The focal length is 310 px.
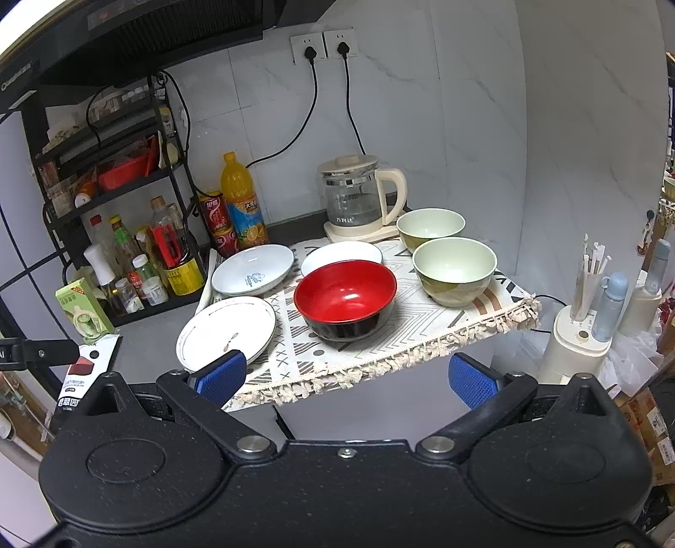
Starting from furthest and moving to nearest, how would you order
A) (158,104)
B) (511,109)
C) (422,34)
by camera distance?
(511,109), (422,34), (158,104)

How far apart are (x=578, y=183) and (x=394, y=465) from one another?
44.09 inches

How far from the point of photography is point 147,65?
1.616ft

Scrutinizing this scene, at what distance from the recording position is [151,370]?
20.09 inches

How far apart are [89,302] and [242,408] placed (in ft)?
1.558

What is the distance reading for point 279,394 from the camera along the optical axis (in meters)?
0.461

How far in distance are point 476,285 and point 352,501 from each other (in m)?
0.475

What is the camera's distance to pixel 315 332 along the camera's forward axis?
0.488m

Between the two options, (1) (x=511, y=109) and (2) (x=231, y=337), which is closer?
(2) (x=231, y=337)

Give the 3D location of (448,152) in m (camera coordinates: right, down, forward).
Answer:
(0.325, -0.402, 0.904)

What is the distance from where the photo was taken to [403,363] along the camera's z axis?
1.600 feet

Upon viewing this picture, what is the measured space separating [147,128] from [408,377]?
0.819m

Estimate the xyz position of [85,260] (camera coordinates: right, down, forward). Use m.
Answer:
(-0.770, -0.055, 0.691)

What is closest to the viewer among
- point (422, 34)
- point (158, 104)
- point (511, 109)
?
point (158, 104)

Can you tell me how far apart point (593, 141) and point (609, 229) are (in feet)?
0.925

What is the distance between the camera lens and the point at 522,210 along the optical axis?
1115 millimetres

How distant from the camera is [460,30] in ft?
2.272

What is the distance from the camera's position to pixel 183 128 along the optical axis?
0.641 metres

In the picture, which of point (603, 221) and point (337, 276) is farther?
point (603, 221)

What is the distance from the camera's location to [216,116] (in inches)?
26.38

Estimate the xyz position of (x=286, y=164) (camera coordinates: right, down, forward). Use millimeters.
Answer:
(-159, -308, 793)

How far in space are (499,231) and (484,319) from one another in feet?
2.516

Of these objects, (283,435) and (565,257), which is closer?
(283,435)
